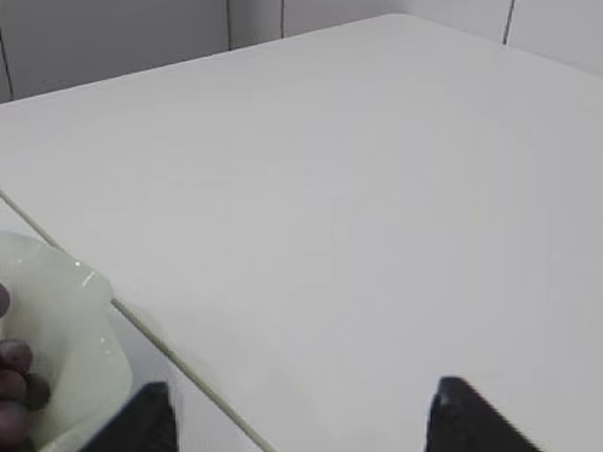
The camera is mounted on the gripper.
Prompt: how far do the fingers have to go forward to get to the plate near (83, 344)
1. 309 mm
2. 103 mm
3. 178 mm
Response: 3

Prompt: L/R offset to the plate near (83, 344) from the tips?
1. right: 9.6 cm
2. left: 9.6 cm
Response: 2

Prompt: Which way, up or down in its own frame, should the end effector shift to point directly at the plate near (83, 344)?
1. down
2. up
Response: 1

